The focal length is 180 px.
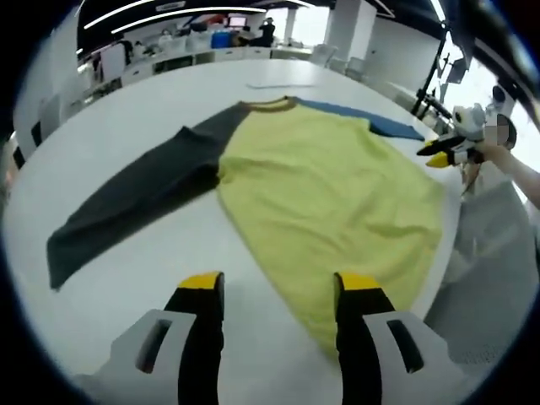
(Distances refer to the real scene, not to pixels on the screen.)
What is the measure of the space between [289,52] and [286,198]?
3147mm

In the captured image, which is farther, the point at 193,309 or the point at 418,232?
the point at 418,232

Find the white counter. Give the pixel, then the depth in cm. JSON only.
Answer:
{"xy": [135, 110], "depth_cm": 31.9}

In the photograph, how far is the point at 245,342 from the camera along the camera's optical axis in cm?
10.0

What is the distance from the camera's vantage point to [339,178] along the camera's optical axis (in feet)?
0.727

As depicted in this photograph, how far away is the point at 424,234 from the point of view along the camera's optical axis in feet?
0.594

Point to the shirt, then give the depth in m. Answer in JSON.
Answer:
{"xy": [329, 181], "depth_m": 0.215}

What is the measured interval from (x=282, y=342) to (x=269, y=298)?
39 millimetres

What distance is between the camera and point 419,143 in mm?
392

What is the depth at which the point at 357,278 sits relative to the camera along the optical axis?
8.9cm

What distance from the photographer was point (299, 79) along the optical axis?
0.561 metres

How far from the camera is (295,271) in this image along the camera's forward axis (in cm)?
14.2

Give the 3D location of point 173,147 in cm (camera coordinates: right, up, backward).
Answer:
(-15.3, 7.5, -22.4)

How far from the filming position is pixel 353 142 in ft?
0.944

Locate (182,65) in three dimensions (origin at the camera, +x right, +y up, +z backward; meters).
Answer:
(-1.580, 2.217, -2.057)

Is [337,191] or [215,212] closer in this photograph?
[215,212]

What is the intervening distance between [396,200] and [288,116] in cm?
23.8

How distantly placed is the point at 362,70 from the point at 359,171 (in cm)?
407.2

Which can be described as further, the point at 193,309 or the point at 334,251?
the point at 334,251
